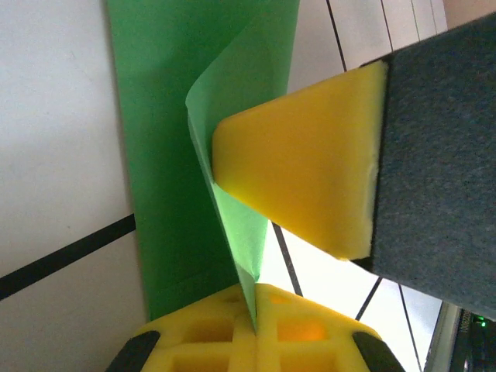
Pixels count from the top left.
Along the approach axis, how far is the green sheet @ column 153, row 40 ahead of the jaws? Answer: 2.6 cm
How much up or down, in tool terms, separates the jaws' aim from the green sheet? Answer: 7.1 cm up
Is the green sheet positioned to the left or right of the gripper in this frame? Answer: left
